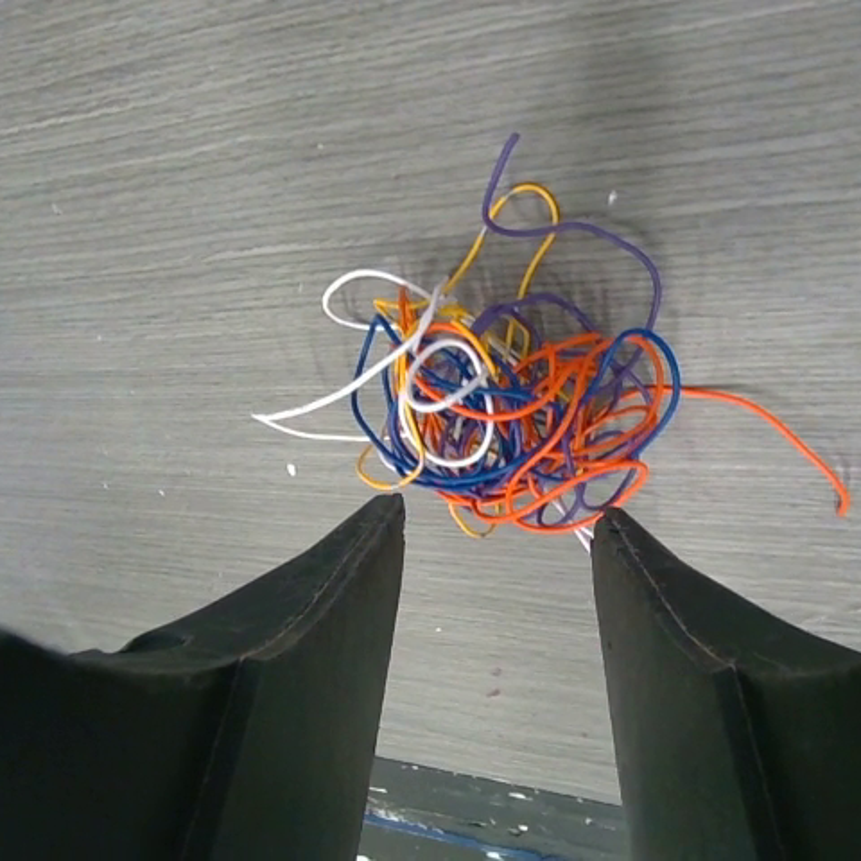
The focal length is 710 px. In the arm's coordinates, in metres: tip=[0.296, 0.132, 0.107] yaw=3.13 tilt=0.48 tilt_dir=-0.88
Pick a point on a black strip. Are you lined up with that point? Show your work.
Black strip: pixel (470, 829)
Where the gripper would land: (558, 409)
Offset right in the image ≈ -0.052 m
Offset up in the image ≈ -0.302 m
Image right, in the arm's axes = (cos(yaw), sin(yaw)) = (cos(3.13), sin(3.13)) = (-1.000, 0.012)
Image up, in the arm's axes = (-sin(yaw), cos(yaw)) = (-0.012, -1.000)
Move = offset right × image right + offset up × image up = -0.052 × (-1.000, 0.012) + (-0.302) × (-0.012, -1.000) = (0.056, 0.301) m
New position = tip + move = (0.296, 0.132) + (0.056, 0.301) = (0.352, 0.433) m
Length of the move = √(0.056² + 0.301²) = 0.306 m
Lined up (within 0.02 m)? 0.306 ≥ 0.02, so no
